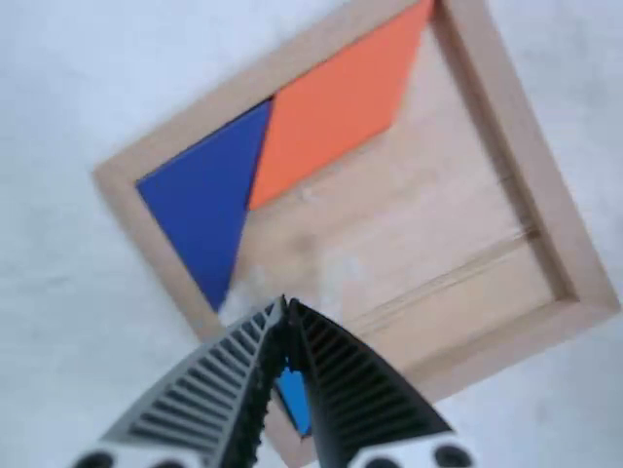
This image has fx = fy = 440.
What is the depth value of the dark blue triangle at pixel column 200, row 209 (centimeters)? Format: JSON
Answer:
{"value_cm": 12.9}
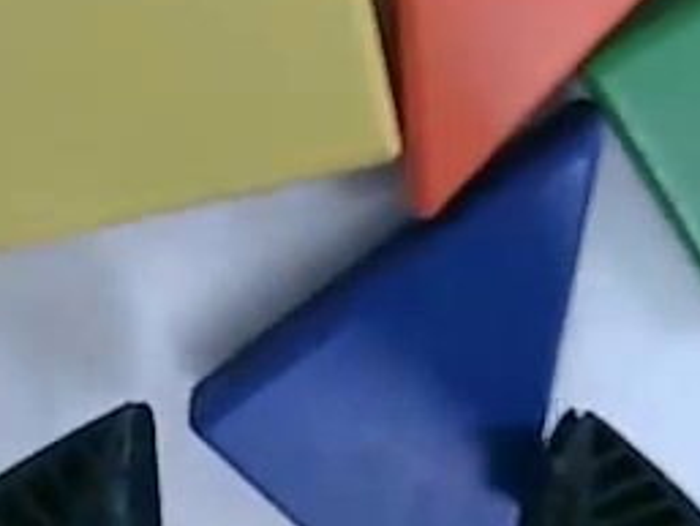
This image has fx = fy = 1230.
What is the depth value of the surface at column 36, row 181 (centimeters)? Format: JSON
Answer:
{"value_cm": 12.0}
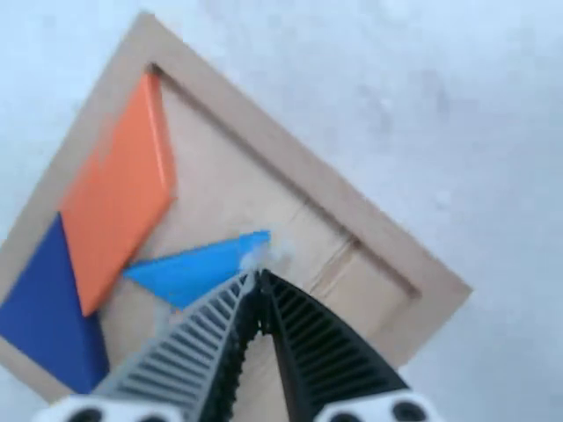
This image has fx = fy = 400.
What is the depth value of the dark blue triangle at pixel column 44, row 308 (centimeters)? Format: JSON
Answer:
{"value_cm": 12.4}
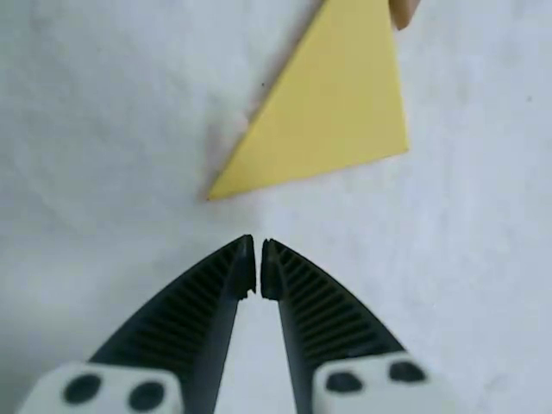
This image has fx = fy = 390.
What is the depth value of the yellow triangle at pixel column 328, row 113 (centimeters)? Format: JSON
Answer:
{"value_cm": 14.3}
